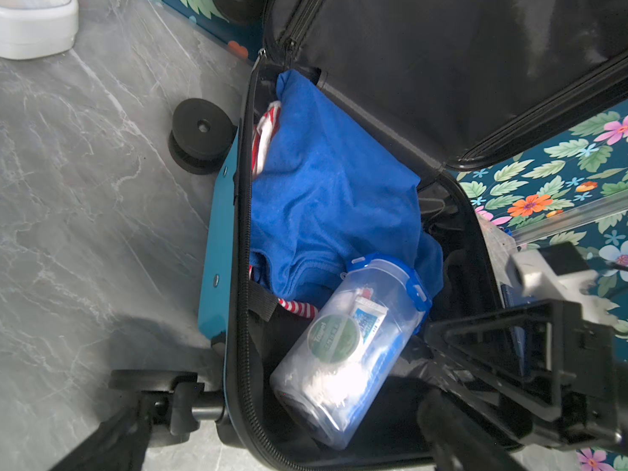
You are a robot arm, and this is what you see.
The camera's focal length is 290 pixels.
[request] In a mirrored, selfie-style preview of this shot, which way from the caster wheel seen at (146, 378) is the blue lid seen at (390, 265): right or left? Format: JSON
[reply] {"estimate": "left"}
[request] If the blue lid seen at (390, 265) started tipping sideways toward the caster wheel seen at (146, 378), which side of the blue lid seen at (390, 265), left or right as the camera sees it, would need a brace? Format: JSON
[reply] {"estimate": "left"}
